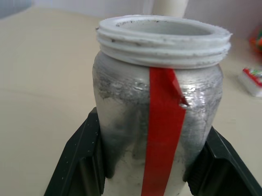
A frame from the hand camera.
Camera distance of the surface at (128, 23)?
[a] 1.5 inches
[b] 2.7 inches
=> b
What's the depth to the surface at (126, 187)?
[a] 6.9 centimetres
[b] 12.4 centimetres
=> a
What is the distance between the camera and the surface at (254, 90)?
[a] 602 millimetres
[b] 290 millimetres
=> b
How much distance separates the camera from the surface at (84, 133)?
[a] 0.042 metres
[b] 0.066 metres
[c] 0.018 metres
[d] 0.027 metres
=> b
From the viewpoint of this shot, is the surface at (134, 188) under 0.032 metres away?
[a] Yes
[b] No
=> b
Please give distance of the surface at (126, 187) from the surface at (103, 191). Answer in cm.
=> 1.1 centimetres
